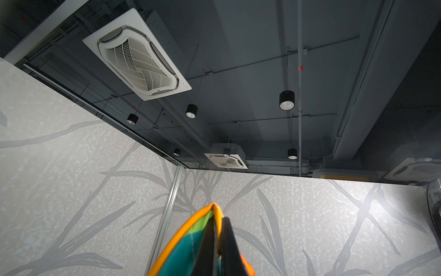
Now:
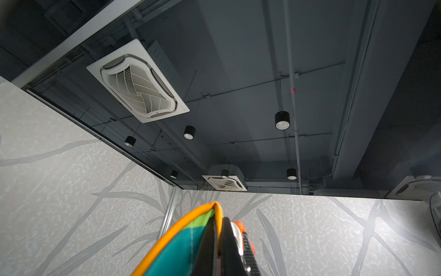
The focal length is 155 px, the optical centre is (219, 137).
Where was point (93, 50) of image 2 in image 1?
[88, 20]
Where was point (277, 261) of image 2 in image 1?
[274, 236]
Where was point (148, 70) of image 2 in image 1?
[147, 43]
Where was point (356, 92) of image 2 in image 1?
[367, 71]
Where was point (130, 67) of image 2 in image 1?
[128, 40]
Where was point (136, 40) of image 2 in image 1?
[133, 9]
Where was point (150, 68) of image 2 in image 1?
[149, 42]
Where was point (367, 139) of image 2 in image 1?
[372, 120]
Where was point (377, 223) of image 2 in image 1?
[372, 205]
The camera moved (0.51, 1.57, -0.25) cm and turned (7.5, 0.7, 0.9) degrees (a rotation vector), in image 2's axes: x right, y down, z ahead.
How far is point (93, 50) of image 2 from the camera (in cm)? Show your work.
Same point in image 1: (88, 20)
Lens distortion: small, but non-square pixels can throw off triangulation
Depth: about 195.6 cm
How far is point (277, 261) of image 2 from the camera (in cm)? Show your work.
Same point in image 1: (274, 236)
Lens distortion: small, but non-square pixels can throw off triangulation
Depth: about 57.0 cm
